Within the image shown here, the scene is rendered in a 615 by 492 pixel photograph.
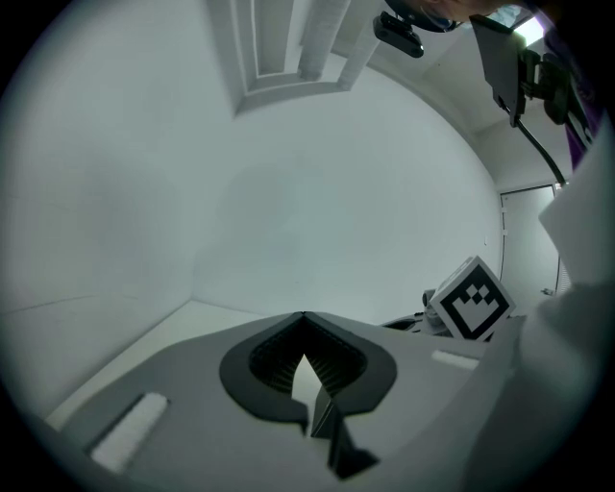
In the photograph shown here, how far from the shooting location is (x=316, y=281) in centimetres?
58.4

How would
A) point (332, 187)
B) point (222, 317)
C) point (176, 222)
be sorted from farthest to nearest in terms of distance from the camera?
point (332, 187) → point (222, 317) → point (176, 222)

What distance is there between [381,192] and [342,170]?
0.22m

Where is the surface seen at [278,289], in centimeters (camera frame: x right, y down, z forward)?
(-11.6, 17.8, 55.5)

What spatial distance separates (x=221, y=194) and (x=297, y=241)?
1.192ft

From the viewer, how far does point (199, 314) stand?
0.40 metres

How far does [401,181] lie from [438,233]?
0.42m

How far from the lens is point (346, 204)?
608 mm

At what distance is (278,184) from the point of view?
1.828ft

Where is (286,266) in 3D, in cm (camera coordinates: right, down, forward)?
(-8.1, 8.6, 56.2)

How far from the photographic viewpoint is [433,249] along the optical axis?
71.8 cm

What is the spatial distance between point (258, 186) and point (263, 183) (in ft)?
0.08

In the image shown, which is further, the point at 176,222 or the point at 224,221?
the point at 224,221

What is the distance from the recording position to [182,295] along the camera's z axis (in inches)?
16.35

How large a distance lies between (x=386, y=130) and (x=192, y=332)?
1.27 m

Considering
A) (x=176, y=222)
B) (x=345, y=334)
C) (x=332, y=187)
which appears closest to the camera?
(x=345, y=334)

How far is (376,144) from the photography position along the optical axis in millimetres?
645

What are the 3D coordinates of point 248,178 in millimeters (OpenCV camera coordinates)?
(-239, -272, 535)

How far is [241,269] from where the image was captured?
53.0cm

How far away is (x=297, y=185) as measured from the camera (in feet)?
1.87

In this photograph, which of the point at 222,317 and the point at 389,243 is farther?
the point at 389,243

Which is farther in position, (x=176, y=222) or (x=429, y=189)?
(x=429, y=189)

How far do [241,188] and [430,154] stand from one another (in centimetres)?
121.2
